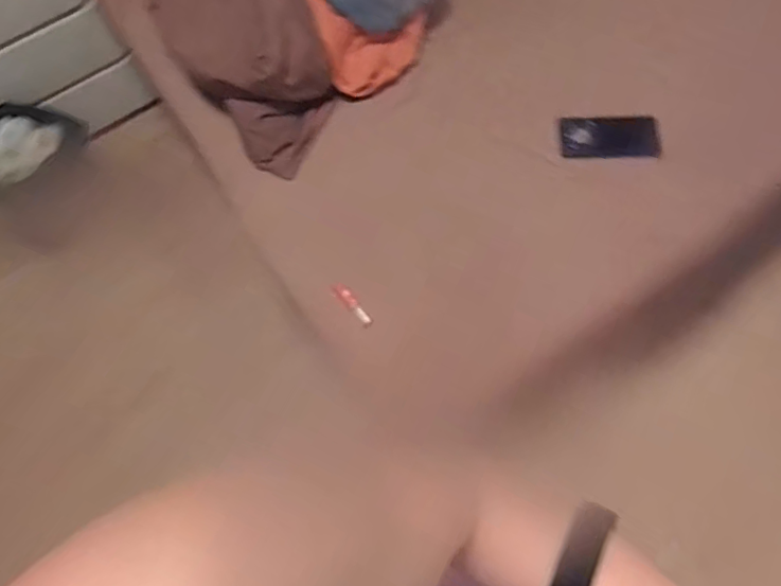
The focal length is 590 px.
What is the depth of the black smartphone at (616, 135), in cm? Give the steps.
Edge pixels: (558, 138), (660, 137)
Actual span parallel to the image plane ≈ 17.0 cm
Span in pixels = sqrt((660 - 558)^2 + (138 - 137)^2) = 102 px
Depth = focal length * actual span / span in pixels = 590 * 17.0 / 102 = 98.3 cm
